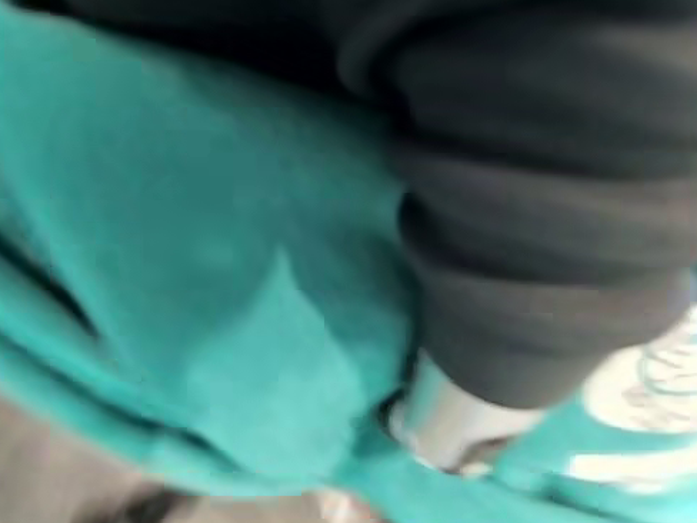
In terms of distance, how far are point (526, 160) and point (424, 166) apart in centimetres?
1.4

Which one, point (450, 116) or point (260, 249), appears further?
point (260, 249)

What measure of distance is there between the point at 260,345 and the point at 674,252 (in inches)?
2.96

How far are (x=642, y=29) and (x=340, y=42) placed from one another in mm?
38

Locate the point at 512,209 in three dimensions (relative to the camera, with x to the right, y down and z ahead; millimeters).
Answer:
(24, -7, 64)

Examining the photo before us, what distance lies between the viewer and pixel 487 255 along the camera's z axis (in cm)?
7.2

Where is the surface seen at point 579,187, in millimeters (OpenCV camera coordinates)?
(32, -10, 62)

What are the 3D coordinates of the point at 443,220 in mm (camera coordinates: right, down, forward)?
(16, -7, 73)

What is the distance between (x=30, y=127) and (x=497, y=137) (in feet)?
0.302

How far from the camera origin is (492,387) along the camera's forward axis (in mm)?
83

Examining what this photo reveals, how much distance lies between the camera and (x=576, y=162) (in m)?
0.062

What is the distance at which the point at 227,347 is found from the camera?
9.4 centimetres

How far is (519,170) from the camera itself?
2.52 inches

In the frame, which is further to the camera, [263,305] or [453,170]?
[263,305]

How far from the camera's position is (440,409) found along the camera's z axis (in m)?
0.086

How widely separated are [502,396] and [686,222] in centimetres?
4.2

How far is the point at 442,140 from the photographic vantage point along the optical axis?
0.221ft

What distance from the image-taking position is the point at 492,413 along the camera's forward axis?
84 mm

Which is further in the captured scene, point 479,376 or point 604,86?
point 479,376

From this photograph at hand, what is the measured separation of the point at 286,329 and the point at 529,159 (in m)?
0.056

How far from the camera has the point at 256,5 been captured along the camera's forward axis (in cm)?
7.6
